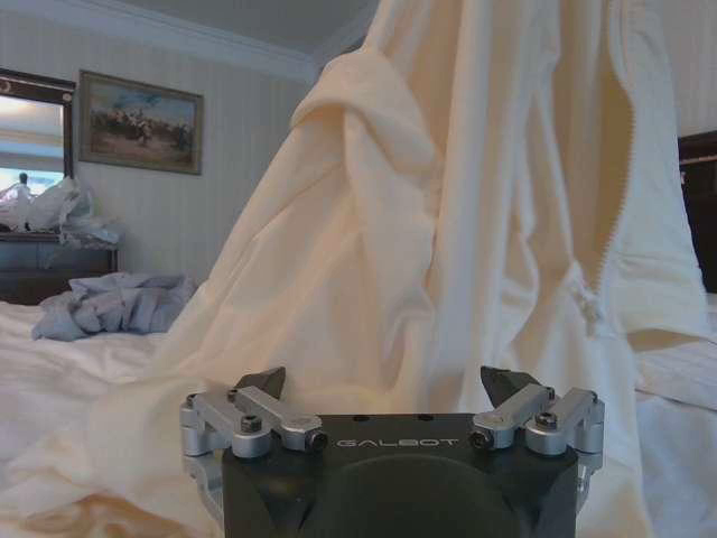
In camera coordinates, the spot at pixel (262,107) has a depth of 12.0 ft.
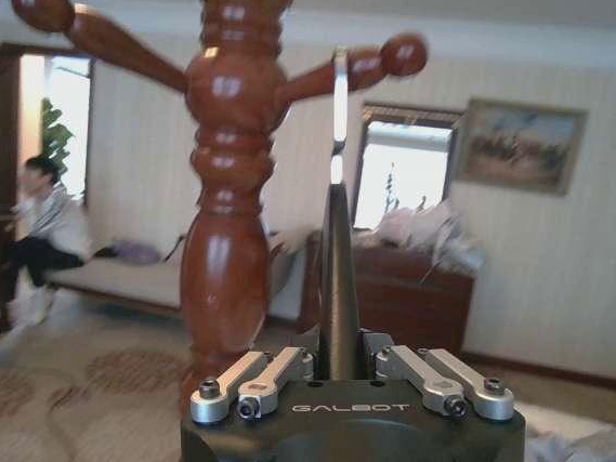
In camera coordinates, the spot at pixel (519,35) has a depth of 10.0 ft.
